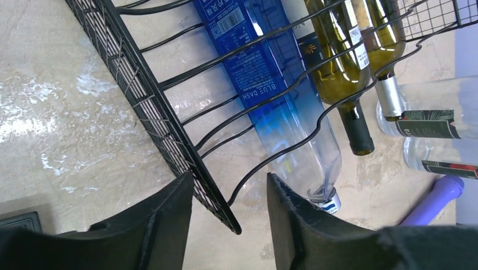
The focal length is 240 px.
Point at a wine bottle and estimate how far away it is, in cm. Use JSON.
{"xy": [438, 101], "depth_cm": 34.7}
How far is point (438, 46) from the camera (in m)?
0.536
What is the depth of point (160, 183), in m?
0.252
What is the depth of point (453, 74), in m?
0.582
